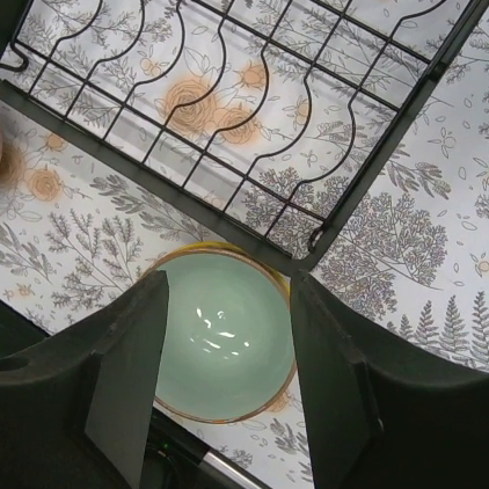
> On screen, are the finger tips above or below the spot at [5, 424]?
above
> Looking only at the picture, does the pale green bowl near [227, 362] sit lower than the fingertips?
yes
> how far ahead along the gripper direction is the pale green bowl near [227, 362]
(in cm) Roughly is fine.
approx. 5 cm
